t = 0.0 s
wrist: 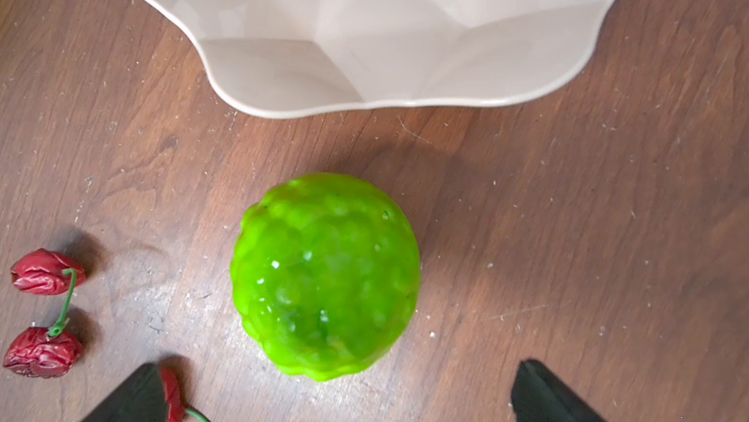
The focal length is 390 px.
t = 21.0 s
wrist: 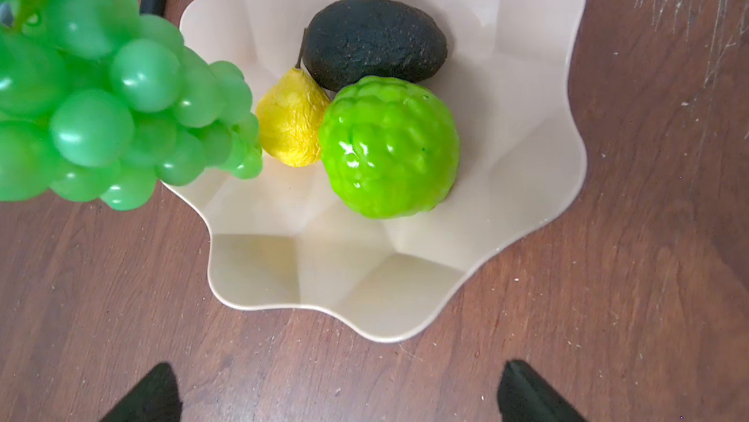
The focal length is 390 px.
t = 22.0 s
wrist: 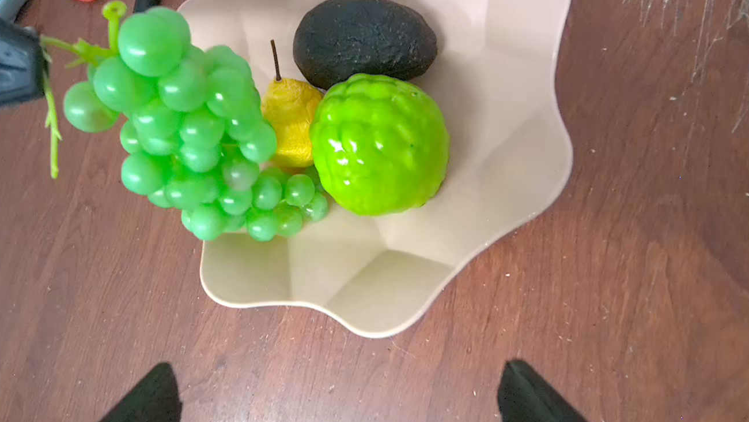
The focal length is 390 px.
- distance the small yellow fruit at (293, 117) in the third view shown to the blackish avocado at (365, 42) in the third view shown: 5.8 cm
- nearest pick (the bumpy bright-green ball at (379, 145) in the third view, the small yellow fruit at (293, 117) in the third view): The bumpy bright-green ball
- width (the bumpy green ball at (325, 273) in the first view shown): 7.0 cm
